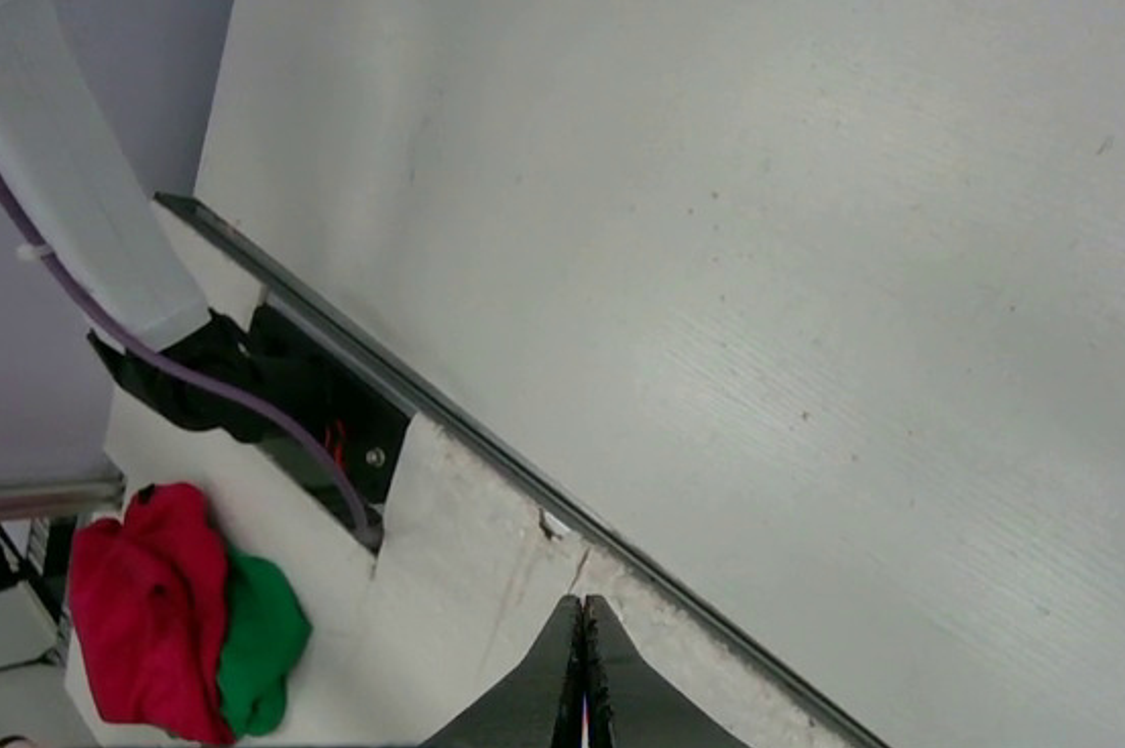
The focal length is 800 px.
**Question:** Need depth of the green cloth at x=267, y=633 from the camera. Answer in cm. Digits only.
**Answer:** 65.4

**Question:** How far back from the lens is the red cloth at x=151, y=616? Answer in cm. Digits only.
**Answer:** 65.9

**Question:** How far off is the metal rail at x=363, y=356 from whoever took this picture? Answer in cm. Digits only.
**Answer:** 57.2

